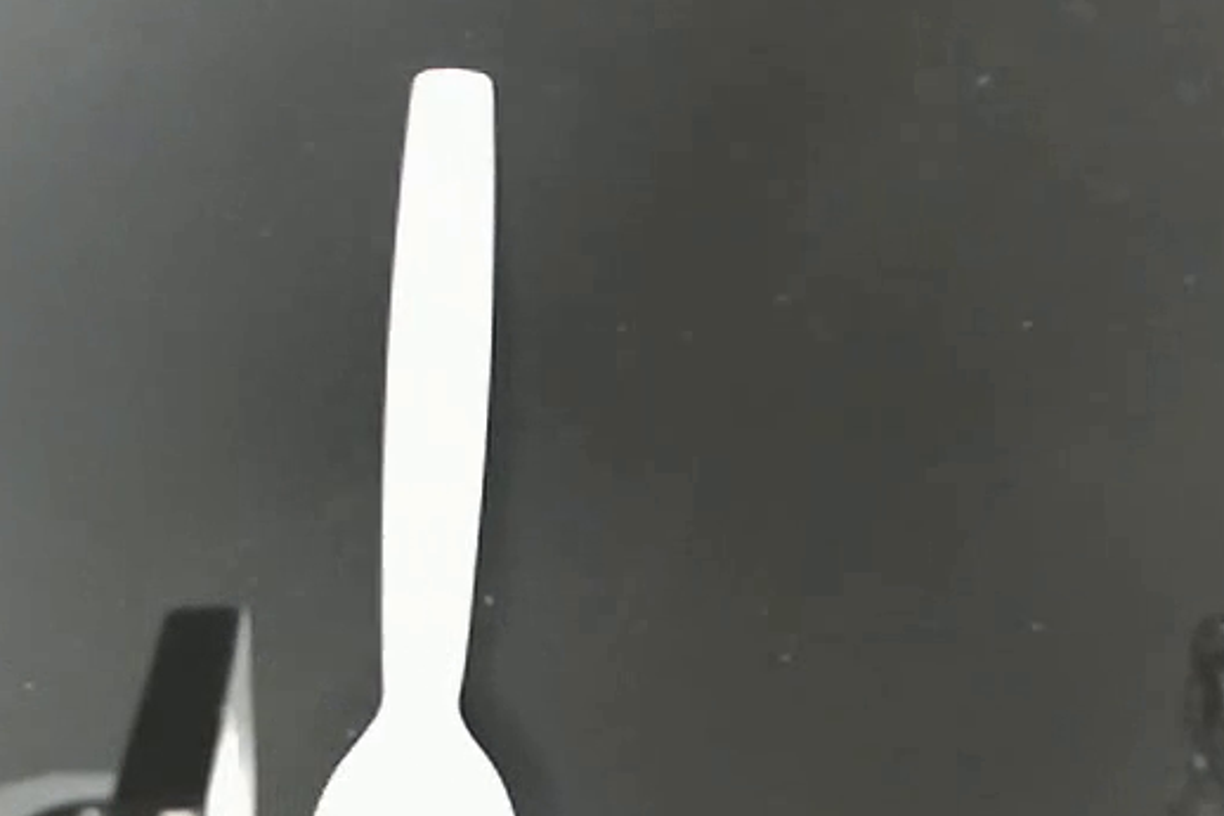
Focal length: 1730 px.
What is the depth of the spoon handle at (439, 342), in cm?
24.9
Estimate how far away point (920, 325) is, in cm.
23.8
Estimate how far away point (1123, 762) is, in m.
0.27
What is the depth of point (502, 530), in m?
0.25
